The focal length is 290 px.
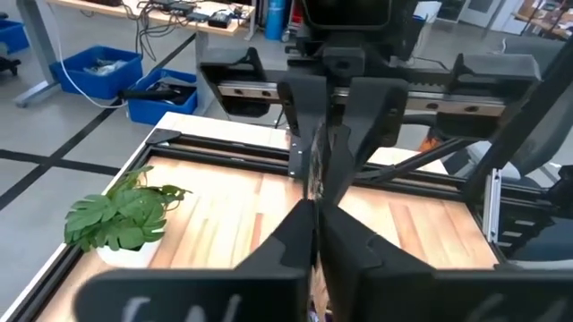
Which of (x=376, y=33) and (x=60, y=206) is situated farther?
(x=60, y=206)

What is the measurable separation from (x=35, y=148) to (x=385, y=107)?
2331 millimetres

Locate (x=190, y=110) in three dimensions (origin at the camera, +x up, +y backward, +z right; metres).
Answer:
(0.400, -2.174, -0.741)

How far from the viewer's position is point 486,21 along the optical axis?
15.188ft

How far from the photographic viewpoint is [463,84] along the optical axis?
157 mm

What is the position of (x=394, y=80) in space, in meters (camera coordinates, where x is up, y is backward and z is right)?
(0.043, -0.147, 0.054)

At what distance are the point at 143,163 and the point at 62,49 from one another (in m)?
2.84

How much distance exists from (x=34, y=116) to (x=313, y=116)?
8.648ft

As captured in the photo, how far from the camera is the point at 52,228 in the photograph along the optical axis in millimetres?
1387

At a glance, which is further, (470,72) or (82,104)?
(82,104)

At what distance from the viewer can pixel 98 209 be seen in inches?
13.78

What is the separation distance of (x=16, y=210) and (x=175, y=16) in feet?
4.33

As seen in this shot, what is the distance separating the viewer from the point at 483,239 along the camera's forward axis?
1.947 feet

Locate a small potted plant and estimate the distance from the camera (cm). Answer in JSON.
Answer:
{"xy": [125, 219], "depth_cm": 35.8}

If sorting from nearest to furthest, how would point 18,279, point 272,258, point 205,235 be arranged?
1. point 272,258
2. point 205,235
3. point 18,279

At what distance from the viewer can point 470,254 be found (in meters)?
0.56

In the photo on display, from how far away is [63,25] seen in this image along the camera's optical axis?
3.04 metres

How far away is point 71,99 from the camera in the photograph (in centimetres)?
227.7
